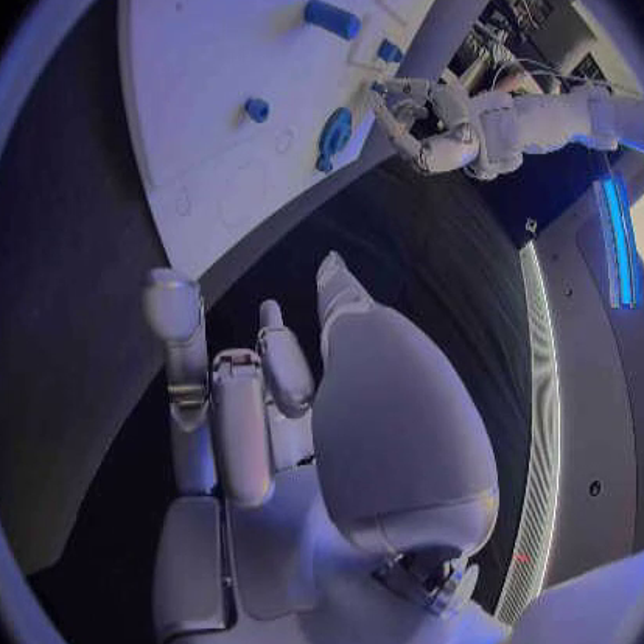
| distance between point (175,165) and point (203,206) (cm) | 4.9 |
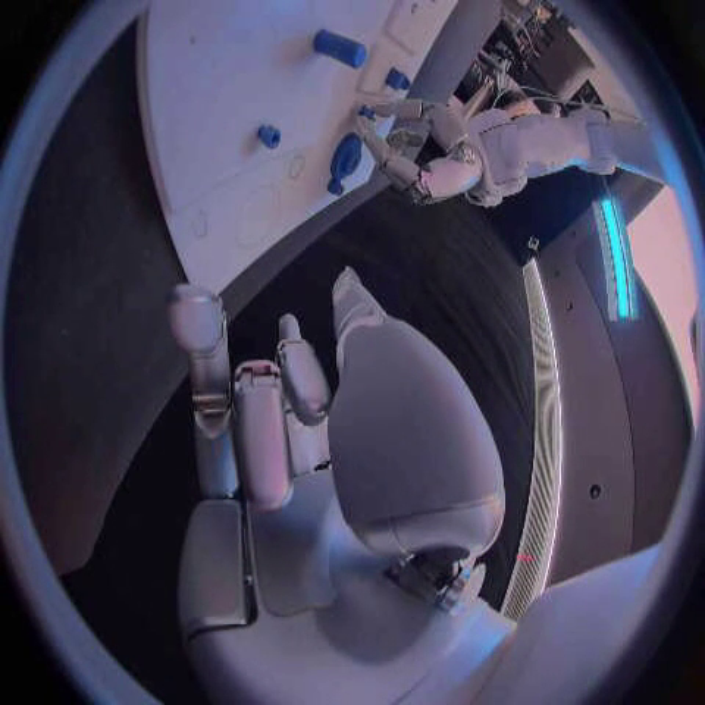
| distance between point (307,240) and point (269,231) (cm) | 13.7 |
